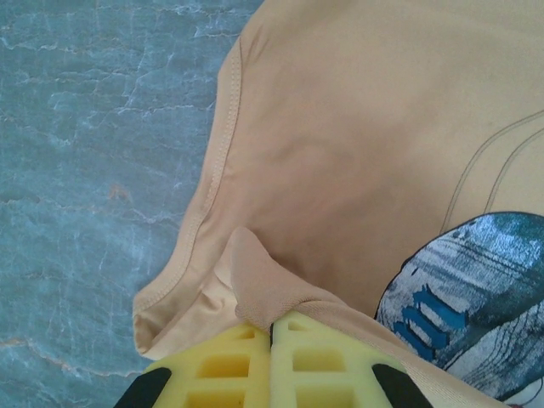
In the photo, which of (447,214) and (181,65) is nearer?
(447,214)

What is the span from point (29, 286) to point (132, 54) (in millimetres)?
193

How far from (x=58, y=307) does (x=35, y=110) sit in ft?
0.48

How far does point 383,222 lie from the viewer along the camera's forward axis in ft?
0.61

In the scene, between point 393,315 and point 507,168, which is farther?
point 393,315

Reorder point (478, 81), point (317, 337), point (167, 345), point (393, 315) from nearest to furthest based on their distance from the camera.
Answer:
point (317, 337), point (478, 81), point (393, 315), point (167, 345)

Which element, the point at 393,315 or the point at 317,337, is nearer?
the point at 317,337

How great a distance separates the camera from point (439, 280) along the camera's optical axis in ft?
0.60

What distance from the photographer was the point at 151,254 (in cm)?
22.6

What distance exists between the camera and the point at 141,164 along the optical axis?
220 mm

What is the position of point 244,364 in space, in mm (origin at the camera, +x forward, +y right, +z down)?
(70, -5, 33)

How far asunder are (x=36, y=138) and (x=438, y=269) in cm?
27.8

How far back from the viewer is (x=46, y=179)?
0.24 m

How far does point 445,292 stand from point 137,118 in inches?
8.37

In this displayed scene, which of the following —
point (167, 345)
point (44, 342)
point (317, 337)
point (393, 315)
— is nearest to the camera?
point (317, 337)

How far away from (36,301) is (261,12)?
26.4 cm

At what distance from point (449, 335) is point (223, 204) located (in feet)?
0.49

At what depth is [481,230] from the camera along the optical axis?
17.4cm

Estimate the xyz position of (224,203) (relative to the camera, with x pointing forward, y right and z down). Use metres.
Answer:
(0.208, -0.027, -0.001)

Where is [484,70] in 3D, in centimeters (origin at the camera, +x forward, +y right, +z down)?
(16.5, 10.8, -6.7)

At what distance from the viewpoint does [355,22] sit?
0.580 ft

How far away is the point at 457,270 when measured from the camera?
0.18m

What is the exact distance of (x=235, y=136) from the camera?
20.1 centimetres
